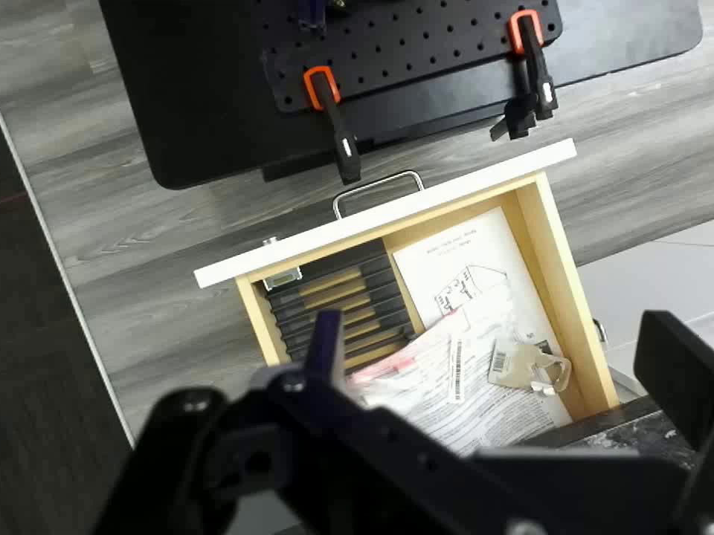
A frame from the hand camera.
the point at (481, 233) depth	65.1 cm
the point at (101, 429) depth	135.8 cm
the point at (333, 150) depth	56.0 cm
the point at (81, 413) depth	135.5 cm
